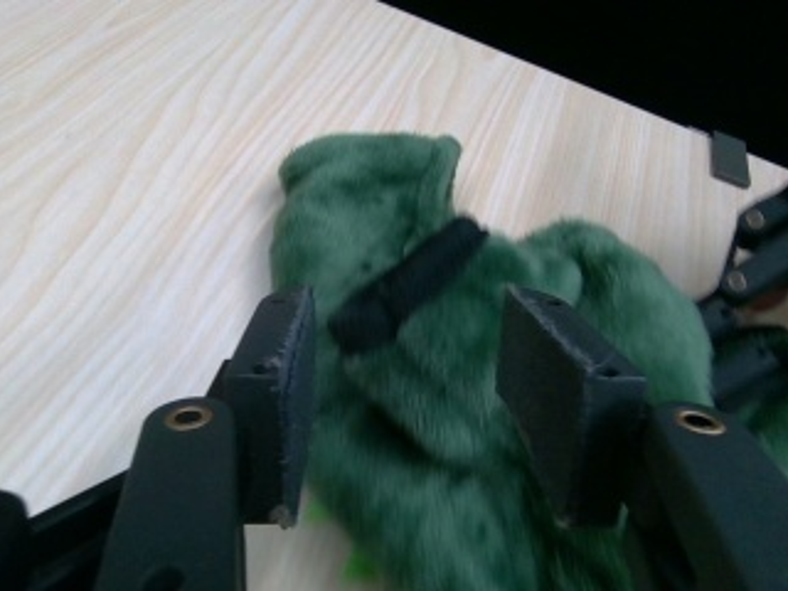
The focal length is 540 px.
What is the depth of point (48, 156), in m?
0.228
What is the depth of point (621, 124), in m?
0.322
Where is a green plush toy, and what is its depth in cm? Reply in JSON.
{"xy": [417, 464], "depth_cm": 14.9}
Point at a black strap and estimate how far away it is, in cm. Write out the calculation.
Location: (368, 321)
Endpoints: (392, 269), (425, 302)
Apparent span = √((425 − 392)² + (302 − 269)²) = 47 px
Physical span ≈ 1.4 cm
Depth = focal length × physical span ÷ apparent span = 540 × 1.4 ÷ 47 = 16.1 cm
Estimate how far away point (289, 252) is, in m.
0.193
